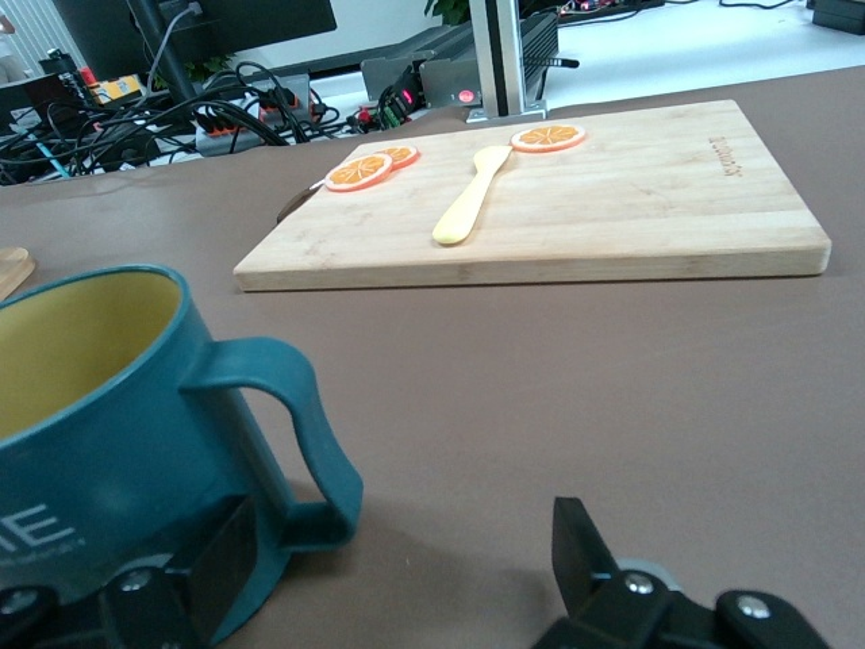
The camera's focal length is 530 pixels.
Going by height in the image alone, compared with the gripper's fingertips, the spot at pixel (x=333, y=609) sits lower.
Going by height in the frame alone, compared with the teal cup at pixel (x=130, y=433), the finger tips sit lower.
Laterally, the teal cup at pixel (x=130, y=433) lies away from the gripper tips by 2.1 inches left.
